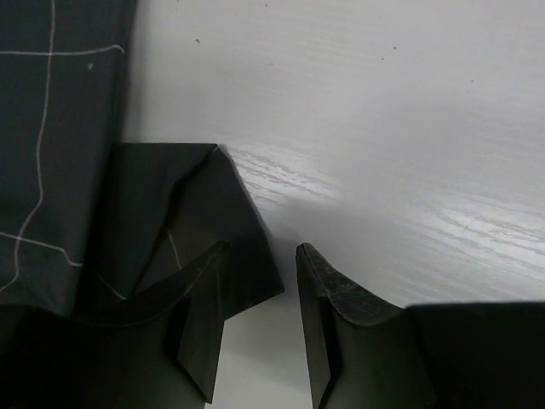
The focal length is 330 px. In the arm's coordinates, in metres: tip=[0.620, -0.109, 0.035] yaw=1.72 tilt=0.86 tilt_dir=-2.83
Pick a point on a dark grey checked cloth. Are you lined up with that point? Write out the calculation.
Dark grey checked cloth: pixel (88, 239)
Where the gripper would land if it went straight down: (263, 244)
Gap right in the image ~ -0.083 m
Gap up in the image ~ 0.002 m
Image right, in the arm's axes = (cos(yaw), sin(yaw)) = (cos(1.72), sin(1.72)) = (-0.149, 0.989)
Image up, in the arm's axes = (-sin(yaw), cos(yaw)) = (-0.989, -0.149)
Move = gap right * image right + gap up * image up = -0.083 * (-0.149, 0.989) + 0.002 * (-0.989, -0.149) = (0.010, -0.082) m
New position = tip + move = (0.620, -0.109) + (0.010, -0.082) = (0.630, -0.191) m
Distance to move = sqrt(0.010**2 + (-0.082)**2) = 0.083 m
Lined up (within 0.02 m)? 0.083 >= 0.02, so no
